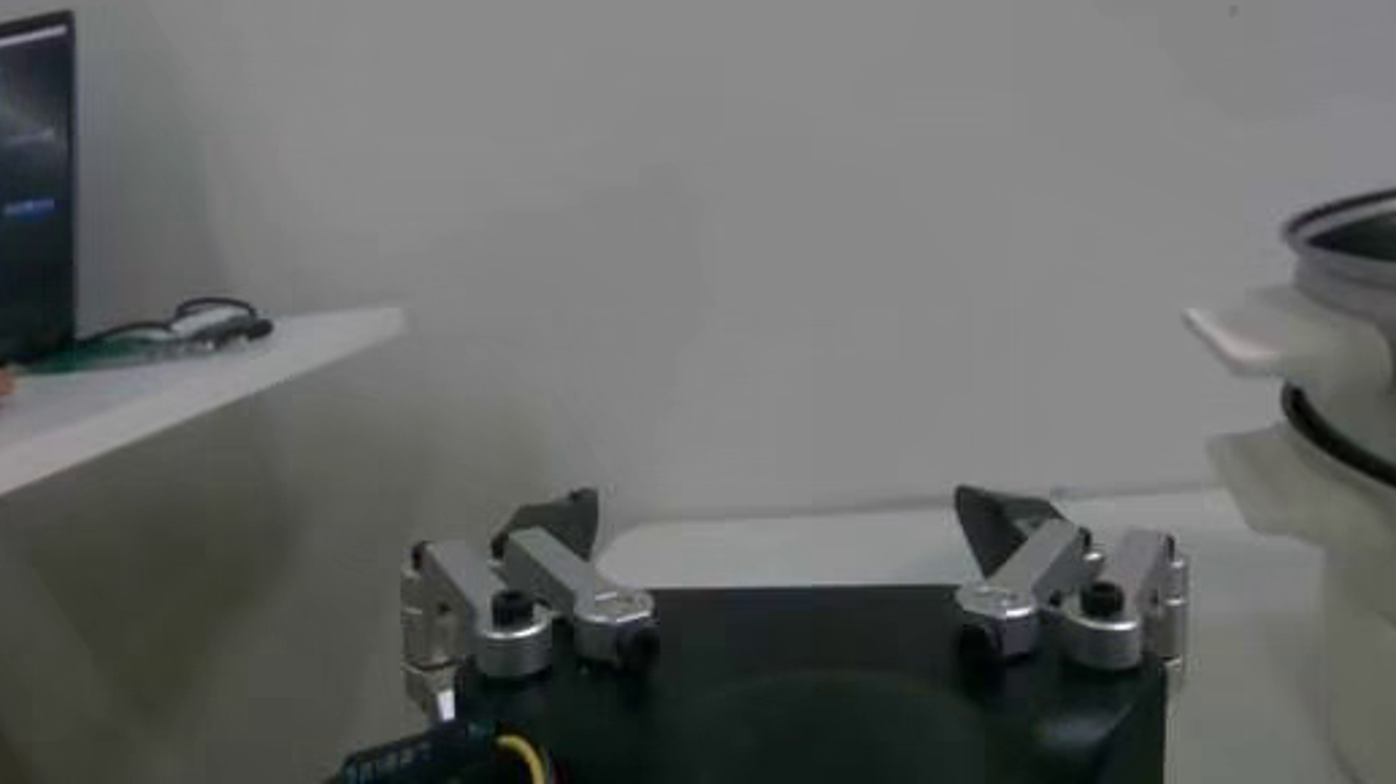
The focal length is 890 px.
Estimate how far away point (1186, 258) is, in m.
0.609
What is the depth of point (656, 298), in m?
0.681
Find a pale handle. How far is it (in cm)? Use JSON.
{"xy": [1275, 336], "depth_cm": 30.6}
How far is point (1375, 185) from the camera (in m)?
0.577
